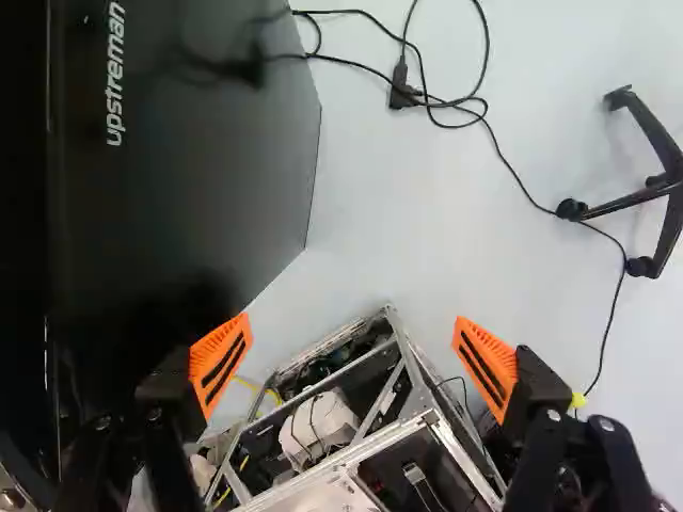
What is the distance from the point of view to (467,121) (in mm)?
819

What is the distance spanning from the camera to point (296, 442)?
545 mm

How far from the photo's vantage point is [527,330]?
3.271 feet

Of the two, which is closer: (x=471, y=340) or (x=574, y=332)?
(x=471, y=340)

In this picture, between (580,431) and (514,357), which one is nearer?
(580,431)

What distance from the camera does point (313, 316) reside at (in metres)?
0.958

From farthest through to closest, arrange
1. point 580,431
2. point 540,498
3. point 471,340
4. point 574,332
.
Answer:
1. point 574,332
2. point 471,340
3. point 580,431
4. point 540,498

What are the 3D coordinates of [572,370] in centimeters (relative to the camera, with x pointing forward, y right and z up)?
(104.2, 91.8, -43.3)

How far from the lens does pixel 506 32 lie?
0.756 metres

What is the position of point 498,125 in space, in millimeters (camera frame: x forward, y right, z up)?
(822, 480, 460)

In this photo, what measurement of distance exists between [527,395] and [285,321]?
0.925 meters

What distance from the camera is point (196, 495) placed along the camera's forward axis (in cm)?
7.9

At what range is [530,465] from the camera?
0.086 meters

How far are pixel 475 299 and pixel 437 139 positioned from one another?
0.587m

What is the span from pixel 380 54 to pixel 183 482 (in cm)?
100.4

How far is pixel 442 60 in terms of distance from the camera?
0.775 metres

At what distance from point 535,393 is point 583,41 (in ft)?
3.924

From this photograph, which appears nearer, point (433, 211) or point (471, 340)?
point (471, 340)

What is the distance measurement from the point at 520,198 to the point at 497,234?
0.138 m

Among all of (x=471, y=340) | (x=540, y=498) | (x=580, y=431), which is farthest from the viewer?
(x=471, y=340)

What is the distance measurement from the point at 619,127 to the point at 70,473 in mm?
1354

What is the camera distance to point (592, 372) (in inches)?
41.23

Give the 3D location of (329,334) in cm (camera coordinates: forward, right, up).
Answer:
(97.6, -8.5, -26.0)
